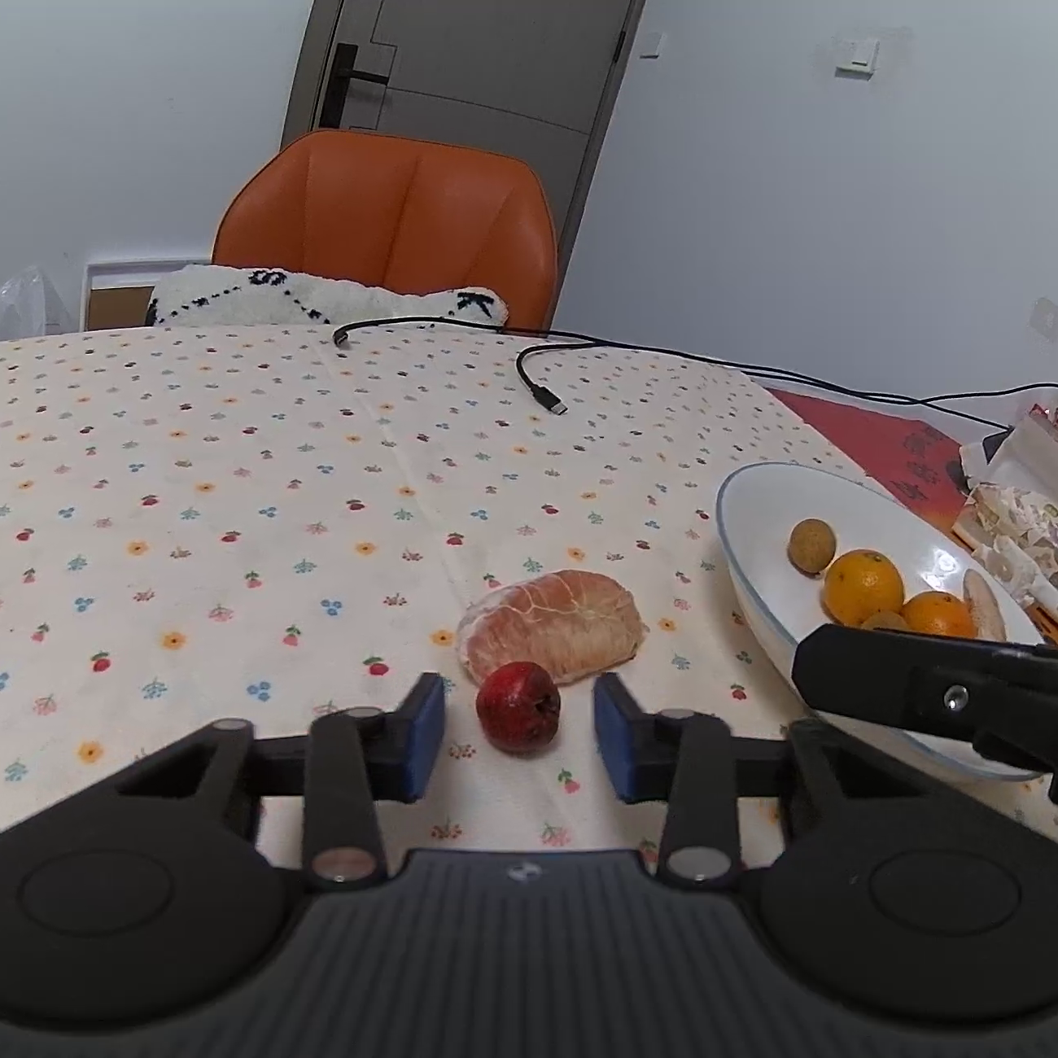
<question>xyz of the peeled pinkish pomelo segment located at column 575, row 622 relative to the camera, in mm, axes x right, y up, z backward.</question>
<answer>(17, -26, -200)</answer>
